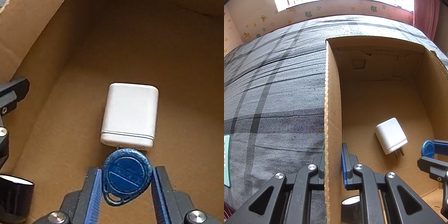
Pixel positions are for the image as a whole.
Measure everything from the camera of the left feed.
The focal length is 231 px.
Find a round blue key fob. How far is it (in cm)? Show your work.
Location: (126, 171)
Endpoints: (126, 148), (128, 202)
Span in pixels = √((128 − 126)² + (202 − 148)²) = 54 px
Physical span ≈ 2.9 cm
Distance = focal length × physical span / span in pixels = 231 × 2.9 / 54 = 12.4 cm
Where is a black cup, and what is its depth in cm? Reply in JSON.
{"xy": [12, 199], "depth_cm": 17.3}
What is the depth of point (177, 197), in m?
0.092
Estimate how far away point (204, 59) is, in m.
0.213
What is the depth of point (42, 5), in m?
0.151
